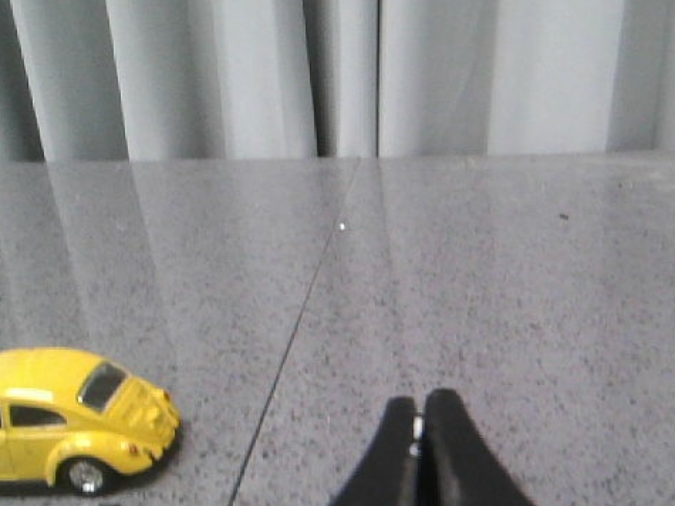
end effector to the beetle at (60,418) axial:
10.9 centimetres
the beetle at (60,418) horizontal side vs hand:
left
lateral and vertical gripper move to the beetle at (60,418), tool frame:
12.7 centimetres to the left, 6.7 centimetres down
